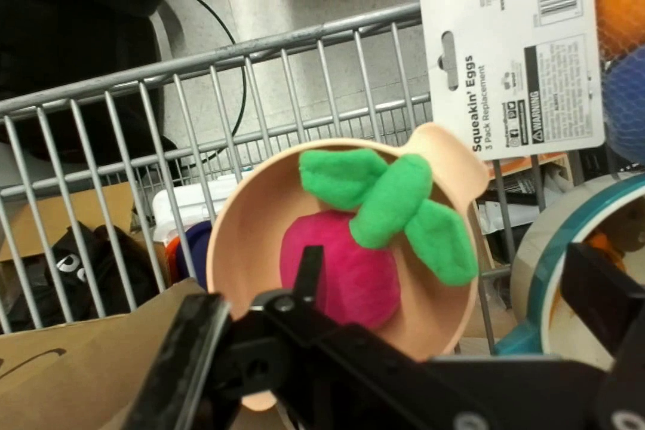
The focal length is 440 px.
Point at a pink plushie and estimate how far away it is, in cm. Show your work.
Location: (359, 285)
Opposite edges: (287, 230), (399, 303)
Apparent size = √((399 − 287)² + (303 − 230)²) = 134 px
Actual size ≈ 6.1 cm
Distance from the camera = focal length × actual size / apparent size = 440 × 6.1 / 134 = 20.0 cm
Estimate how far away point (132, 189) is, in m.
0.248
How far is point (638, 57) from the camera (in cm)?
17.8
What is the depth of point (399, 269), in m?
0.230
